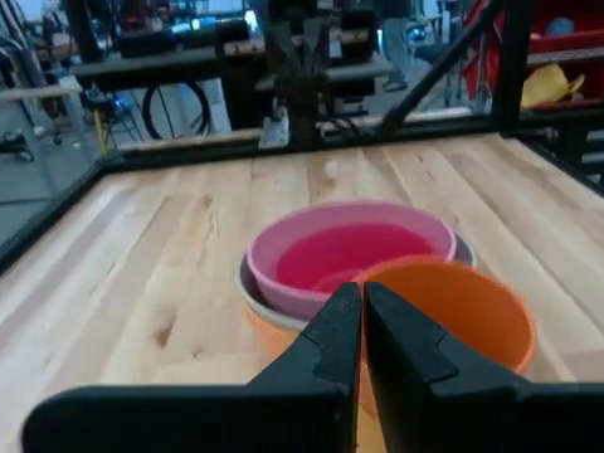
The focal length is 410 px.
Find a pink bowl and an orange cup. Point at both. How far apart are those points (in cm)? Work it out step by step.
Pink bowl: pixel (331, 239), depth ≈ 36.2 cm
Orange cup: pixel (461, 297), depth ≈ 19.3 cm
Difference in the image plane ≈ 6.4 cm
Depth difference = 36.2 - 19.3 = 16.9 cm
Total distance = √(difference in the image plane² + depth difference²) = √(6.4² + 16.9²) = 18.1 cm
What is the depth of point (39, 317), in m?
0.397
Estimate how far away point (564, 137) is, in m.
0.735
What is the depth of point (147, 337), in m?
0.361
